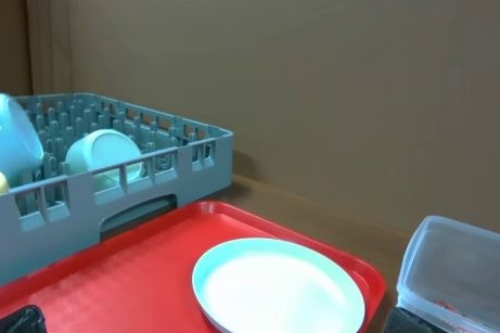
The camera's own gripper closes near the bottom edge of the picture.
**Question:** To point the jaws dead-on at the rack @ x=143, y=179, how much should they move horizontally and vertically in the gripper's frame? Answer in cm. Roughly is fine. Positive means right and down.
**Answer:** -11, 12

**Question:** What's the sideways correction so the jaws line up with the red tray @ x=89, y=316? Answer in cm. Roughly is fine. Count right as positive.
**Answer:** -12

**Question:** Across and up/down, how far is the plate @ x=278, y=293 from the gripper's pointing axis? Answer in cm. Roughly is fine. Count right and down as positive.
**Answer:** 7, 20

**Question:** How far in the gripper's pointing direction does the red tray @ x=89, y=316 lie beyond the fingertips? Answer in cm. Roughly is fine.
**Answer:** 19

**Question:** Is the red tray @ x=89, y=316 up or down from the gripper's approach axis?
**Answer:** down

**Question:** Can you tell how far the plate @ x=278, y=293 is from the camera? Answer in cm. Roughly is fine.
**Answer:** 40

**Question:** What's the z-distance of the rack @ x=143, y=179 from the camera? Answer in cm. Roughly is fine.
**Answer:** 51

